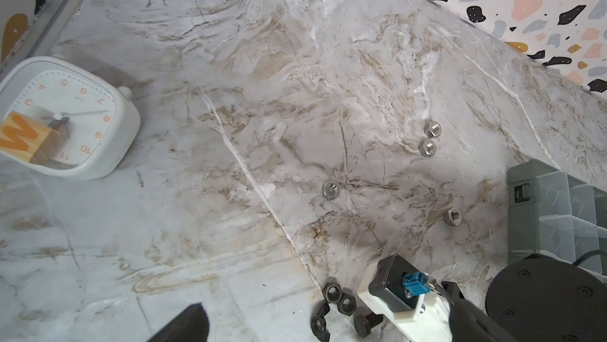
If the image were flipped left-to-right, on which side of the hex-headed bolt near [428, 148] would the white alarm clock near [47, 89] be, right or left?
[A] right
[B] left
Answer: A
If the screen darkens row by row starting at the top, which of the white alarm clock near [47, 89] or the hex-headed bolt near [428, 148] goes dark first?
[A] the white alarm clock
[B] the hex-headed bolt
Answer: A
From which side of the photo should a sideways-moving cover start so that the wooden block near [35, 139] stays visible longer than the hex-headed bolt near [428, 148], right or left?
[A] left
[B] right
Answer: B
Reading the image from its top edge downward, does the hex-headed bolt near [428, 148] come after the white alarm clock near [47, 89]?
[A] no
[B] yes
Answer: B
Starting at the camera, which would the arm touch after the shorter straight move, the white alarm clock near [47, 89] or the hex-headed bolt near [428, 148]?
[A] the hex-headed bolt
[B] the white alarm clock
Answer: B
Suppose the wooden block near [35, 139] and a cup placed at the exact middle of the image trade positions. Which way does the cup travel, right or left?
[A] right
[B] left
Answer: B
